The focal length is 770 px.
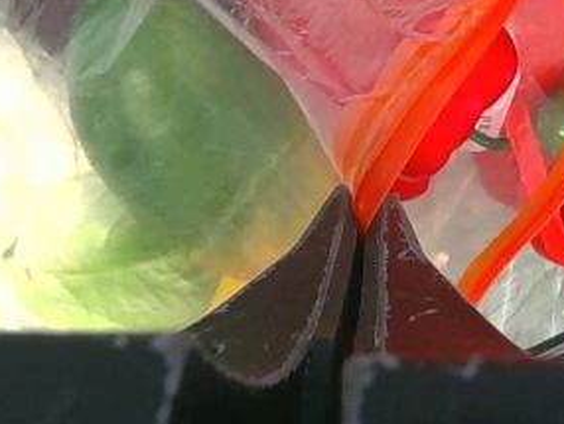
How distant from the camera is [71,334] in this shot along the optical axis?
0.120 ft

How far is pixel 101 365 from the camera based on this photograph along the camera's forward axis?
0.116 feet

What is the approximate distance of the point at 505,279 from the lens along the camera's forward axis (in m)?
0.433

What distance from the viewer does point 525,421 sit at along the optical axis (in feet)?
0.103

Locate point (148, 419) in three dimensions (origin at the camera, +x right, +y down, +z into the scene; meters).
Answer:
(-0.006, 0.009, 0.036)

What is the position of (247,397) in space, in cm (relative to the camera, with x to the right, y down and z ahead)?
(-0.2, 1.0, 4.4)

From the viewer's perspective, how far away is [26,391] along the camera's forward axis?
35mm

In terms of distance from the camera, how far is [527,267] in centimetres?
43.7

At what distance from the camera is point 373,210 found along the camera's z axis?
129mm

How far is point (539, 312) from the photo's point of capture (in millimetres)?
446

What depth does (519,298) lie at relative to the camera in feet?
1.442

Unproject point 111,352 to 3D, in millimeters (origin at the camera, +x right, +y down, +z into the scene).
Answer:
(-7, 6, 36)
